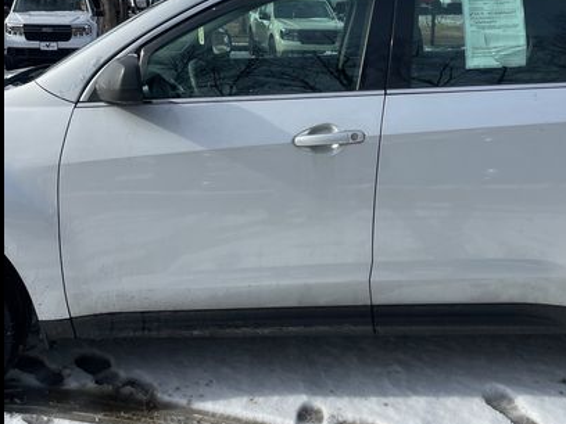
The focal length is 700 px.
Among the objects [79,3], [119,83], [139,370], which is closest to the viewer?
[119,83]

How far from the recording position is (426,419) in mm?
2749

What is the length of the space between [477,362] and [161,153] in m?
1.69

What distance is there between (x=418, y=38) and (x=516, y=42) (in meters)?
0.38

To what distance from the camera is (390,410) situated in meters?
2.81

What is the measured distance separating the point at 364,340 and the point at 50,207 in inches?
61.2

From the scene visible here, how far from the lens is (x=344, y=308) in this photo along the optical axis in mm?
2735

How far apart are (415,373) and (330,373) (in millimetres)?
368

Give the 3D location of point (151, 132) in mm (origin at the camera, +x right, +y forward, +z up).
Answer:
(-480, 2614, 294)

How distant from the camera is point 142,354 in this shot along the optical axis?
3.29m

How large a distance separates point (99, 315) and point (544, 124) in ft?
6.01

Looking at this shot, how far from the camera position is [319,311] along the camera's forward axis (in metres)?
2.75

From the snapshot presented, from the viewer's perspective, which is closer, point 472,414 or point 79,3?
point 472,414

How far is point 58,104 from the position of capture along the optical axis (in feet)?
8.88

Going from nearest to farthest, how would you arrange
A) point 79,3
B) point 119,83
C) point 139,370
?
point 119,83
point 139,370
point 79,3

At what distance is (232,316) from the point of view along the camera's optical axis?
2.77 meters

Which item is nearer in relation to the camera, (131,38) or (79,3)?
(131,38)

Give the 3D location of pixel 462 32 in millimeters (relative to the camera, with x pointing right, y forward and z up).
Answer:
(689, 2628, 690)

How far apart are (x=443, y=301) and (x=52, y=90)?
171 centimetres

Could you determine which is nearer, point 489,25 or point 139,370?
point 489,25

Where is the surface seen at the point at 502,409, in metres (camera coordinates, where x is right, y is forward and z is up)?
(0.89, 2.81, -0.80)

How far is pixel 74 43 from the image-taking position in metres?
14.4

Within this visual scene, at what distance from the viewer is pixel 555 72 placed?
2581 mm
